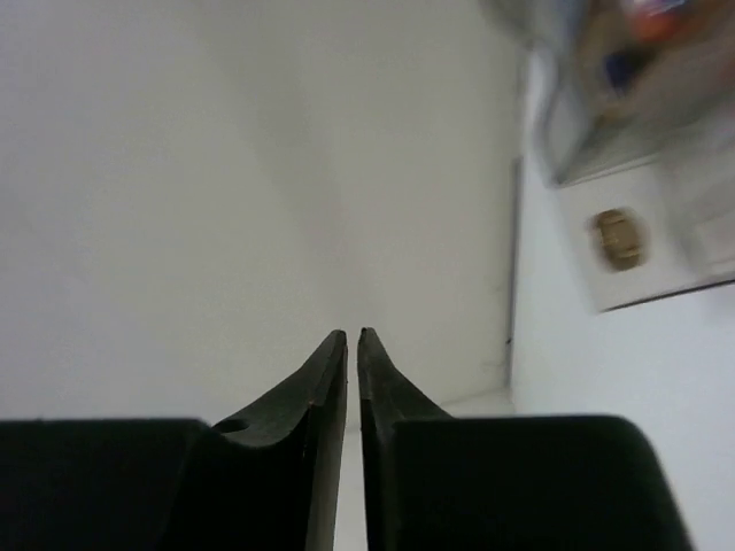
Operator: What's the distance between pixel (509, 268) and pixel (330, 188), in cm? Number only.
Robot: 31.6
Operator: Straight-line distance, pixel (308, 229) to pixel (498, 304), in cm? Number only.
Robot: 37.6
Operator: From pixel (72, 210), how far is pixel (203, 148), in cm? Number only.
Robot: 17.3
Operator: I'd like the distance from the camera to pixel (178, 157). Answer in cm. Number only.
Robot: 48.4
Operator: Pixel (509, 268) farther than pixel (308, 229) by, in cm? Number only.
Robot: 10.7
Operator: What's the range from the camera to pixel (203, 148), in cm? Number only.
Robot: 48.2
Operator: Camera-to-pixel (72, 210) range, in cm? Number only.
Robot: 50.8
